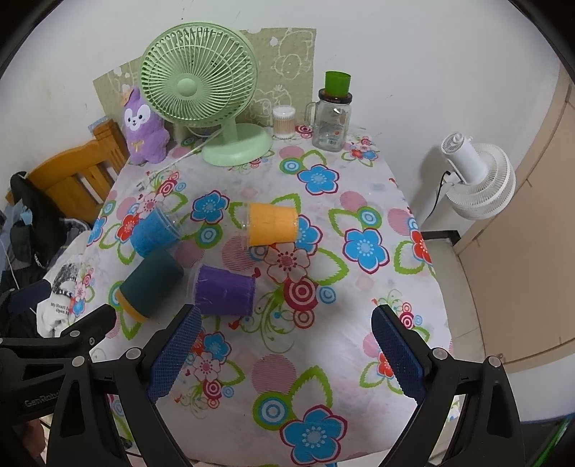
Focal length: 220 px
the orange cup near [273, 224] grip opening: 2.9 inches
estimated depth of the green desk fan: 11.8 inches
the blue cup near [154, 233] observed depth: 12.0 inches
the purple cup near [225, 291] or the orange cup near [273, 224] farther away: The orange cup
